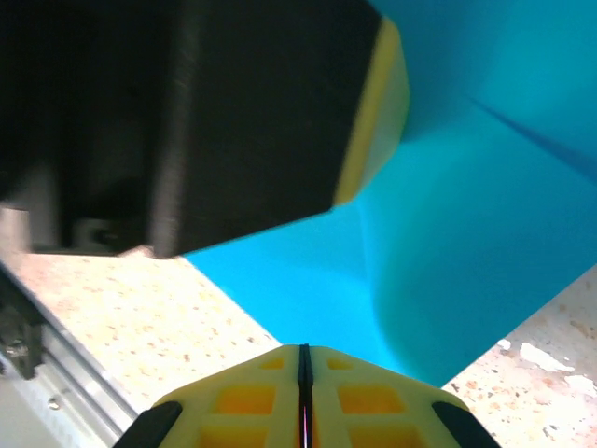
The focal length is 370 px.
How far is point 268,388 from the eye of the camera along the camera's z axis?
69 mm

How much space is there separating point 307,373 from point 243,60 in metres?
0.06

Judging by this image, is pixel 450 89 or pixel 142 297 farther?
pixel 142 297

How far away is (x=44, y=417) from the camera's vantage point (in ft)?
1.00

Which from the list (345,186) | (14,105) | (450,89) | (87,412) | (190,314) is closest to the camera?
(14,105)

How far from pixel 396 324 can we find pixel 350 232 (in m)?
0.03

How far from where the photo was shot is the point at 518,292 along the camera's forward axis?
9.7 cm

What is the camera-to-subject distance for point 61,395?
0.28 meters

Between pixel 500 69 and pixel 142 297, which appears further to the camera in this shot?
pixel 142 297

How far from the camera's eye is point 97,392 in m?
0.25

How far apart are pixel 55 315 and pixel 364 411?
0.859ft

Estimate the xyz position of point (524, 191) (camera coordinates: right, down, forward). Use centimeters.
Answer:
(5.6, -0.9, 9.1)

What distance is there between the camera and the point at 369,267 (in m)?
0.12

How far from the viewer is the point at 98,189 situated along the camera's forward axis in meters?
0.06

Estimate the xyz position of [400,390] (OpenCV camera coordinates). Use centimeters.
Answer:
(1.8, 3.0, 6.6)

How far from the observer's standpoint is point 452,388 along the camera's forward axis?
0.372 ft

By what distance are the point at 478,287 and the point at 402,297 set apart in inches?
0.88

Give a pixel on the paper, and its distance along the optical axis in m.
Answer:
(466, 253), 0.101 m
